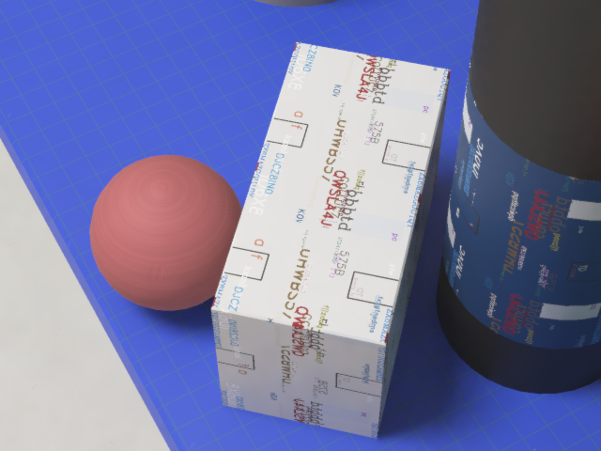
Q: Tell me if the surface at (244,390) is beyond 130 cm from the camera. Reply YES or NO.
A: NO.
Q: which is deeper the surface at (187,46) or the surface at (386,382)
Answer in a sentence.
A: In terms of distance to the camera, between the surface at (187,46) and the surface at (386,382) the larger belongs to the surface at (187,46).
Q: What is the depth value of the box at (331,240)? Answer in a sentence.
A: Seen from the camera, the box at (331,240) lies at a depth of 53 cm.
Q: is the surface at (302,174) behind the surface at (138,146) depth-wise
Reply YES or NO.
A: NO.
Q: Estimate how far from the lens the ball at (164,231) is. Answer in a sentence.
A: The ball at (164,231) lies at roughly 56 cm from the camera.
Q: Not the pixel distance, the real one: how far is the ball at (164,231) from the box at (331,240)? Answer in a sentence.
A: The box at (331,240) lies at a distance from the ball at (164,231) of about 7 cm.
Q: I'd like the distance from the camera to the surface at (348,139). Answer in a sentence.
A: The depth of the surface at (348,139) is 56 cm.
